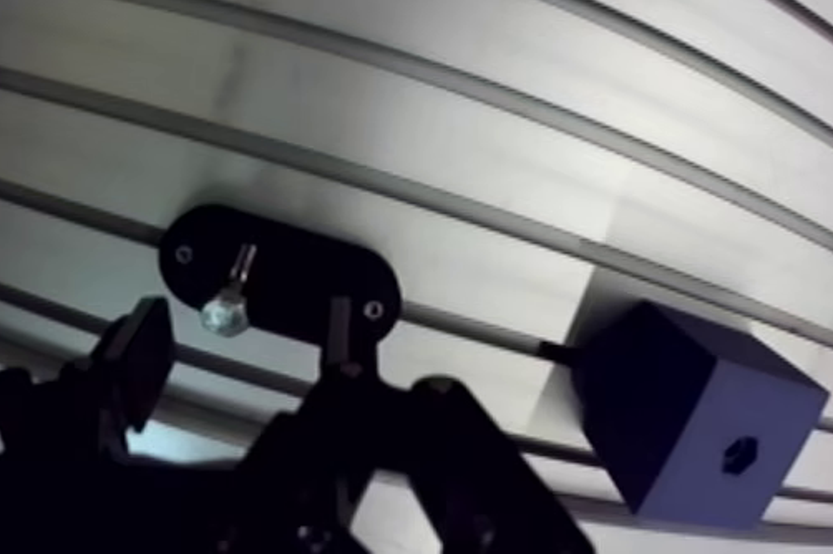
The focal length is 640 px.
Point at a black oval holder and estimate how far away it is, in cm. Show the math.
Location: (311, 269)
Endpoints: (159, 243), (399, 314)
Size in pixels = √((399 - 159)² + (314 - 243)²) = 250 px
Actual size ≈ 10.4 cm
Distance = focal length × actual size / size in pixels = 640 × 10.4 / 250 = 26.6 cm
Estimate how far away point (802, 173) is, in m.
0.260
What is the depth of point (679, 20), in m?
0.242
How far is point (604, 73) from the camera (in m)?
0.248
